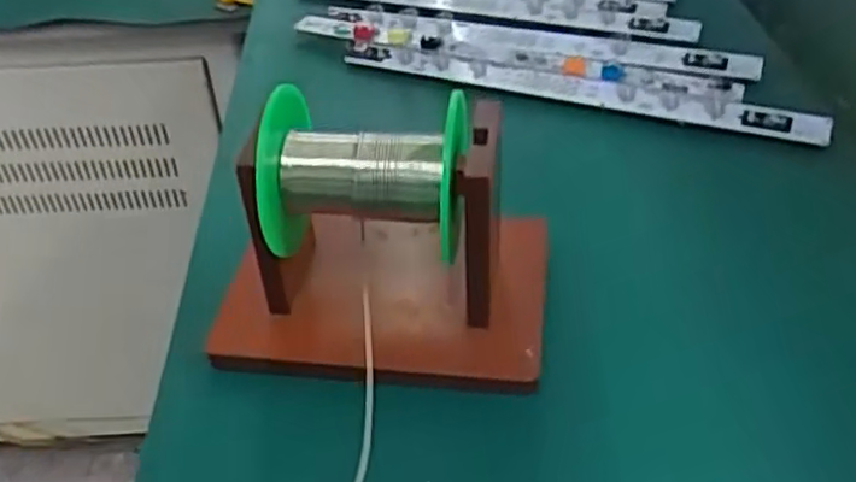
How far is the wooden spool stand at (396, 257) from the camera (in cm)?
32.9
